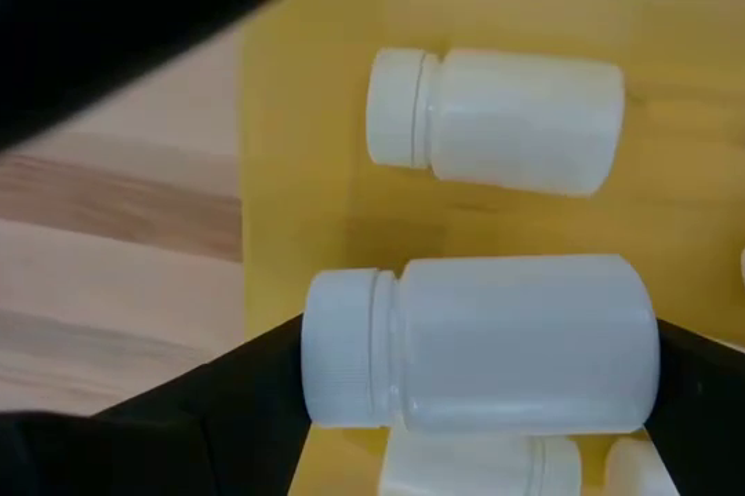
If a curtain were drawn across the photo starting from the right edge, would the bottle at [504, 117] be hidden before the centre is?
yes
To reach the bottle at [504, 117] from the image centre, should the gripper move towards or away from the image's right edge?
towards
